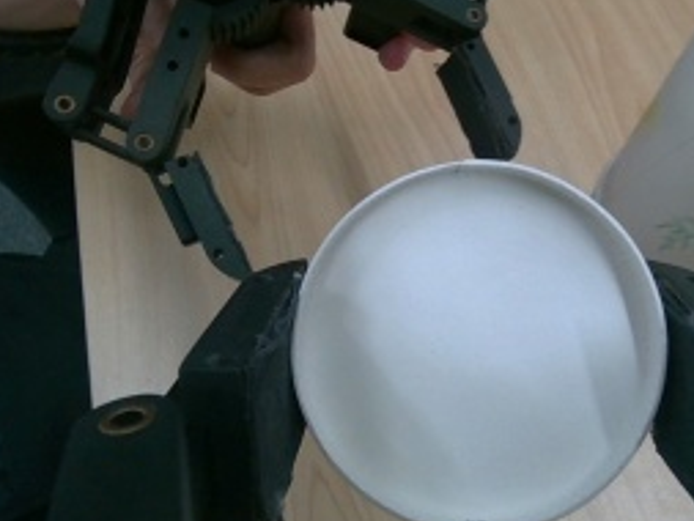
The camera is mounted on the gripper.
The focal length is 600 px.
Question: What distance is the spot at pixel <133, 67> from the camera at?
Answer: Approx. 0.195 m.

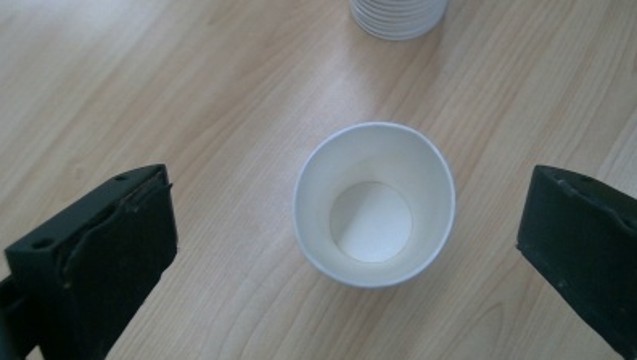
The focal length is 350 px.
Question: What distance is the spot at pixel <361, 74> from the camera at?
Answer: Approx. 0.255 m.

